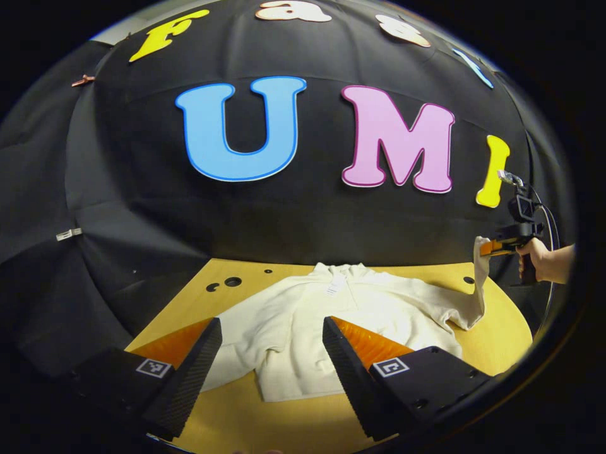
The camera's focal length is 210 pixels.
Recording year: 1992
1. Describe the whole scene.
A pale long-sleeved garment is spread out on a yellowish table, seen through a wide-angle lens with two dark gripper fingers at the bottom. Behind it hangs a black backdrop decorated with colorful letters. On the right, a hand holds another gripper device that is lifting the end of one sleeve.
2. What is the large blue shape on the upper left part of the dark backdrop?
It is a cut-out letter U.
3. Is the surface at (406, 222) less than 450 millimeters from the camera? Write 1 for yes and 0 for no.
0
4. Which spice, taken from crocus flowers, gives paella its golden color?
Saffron
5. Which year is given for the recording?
The recording year given is 1992.
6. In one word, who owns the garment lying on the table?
Unknown
